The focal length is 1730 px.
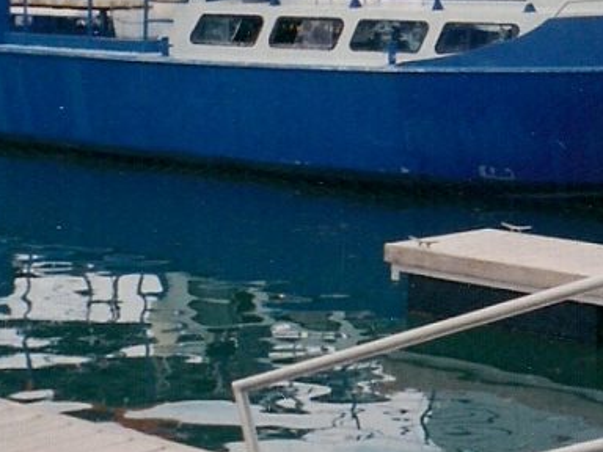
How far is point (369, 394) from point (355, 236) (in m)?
5.31

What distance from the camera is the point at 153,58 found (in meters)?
19.4

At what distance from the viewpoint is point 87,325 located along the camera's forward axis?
1297 centimetres

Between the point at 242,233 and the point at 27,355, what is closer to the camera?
the point at 27,355

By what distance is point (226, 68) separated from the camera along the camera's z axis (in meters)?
18.7

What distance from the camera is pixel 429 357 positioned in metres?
11.7

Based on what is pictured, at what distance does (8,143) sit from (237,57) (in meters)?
4.33

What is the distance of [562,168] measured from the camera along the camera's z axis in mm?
16484

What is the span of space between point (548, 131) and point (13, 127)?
784 cm

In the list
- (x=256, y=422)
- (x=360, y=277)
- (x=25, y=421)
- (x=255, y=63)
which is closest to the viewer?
(x=25, y=421)

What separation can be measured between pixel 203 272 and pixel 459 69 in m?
3.54

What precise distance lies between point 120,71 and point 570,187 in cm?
583

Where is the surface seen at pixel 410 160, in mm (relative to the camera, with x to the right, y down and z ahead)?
(1094, -653, 17397)

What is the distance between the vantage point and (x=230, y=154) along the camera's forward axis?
1905cm

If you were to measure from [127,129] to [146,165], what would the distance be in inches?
18.3

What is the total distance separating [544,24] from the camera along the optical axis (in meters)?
16.1

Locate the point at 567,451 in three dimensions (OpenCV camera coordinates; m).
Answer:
(0.83, 0.70, 5.37)

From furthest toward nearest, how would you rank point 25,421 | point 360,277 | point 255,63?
point 255,63
point 360,277
point 25,421

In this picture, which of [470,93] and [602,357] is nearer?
[602,357]

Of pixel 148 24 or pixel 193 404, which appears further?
pixel 148 24

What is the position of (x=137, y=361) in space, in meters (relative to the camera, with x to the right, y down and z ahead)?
(-1.09, 0.91, 11.89)

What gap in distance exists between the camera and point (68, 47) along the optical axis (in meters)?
20.6

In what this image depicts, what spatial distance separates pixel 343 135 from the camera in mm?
17859
